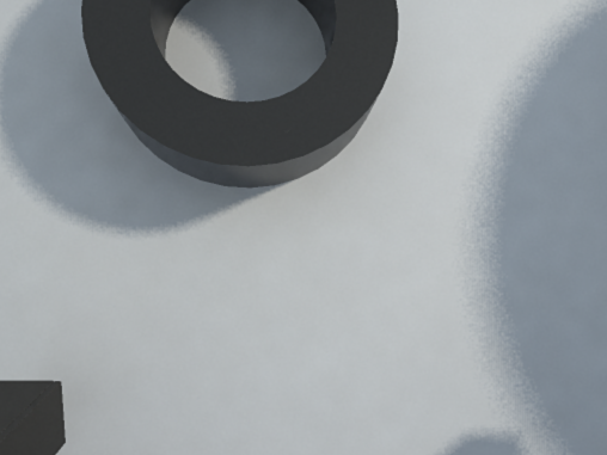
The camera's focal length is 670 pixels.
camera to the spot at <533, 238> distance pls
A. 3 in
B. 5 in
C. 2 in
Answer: B. 5 in
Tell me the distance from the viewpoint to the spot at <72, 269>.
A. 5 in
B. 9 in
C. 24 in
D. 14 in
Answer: A. 5 in
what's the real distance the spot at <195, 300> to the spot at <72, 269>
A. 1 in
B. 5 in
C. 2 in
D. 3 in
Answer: A. 1 in
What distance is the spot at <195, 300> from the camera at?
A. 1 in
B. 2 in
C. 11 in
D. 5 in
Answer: D. 5 in
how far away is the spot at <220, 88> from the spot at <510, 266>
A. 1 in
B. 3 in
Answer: B. 3 in
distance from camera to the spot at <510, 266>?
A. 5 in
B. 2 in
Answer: A. 5 in
